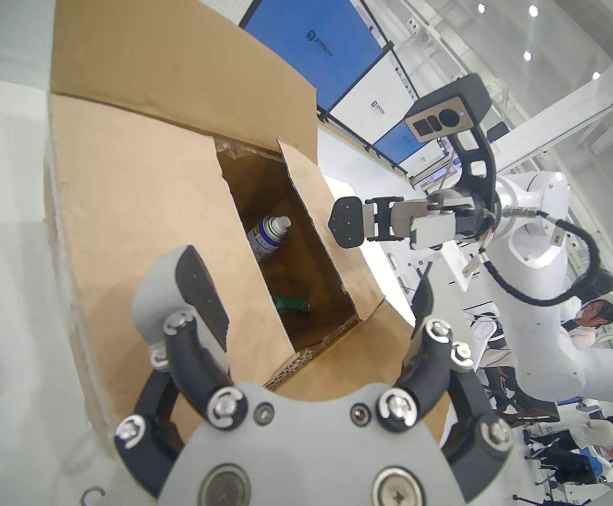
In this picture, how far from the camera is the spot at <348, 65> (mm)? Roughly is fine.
2443 millimeters
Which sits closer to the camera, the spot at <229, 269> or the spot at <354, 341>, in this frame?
the spot at <229, 269>
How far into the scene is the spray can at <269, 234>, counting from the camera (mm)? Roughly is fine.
310 millimeters
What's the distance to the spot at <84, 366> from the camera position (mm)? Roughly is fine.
101 millimeters
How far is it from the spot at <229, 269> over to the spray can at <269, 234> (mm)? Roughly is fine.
138 millimeters
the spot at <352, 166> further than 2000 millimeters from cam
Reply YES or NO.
YES
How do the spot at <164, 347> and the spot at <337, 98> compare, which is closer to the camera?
the spot at <164, 347>
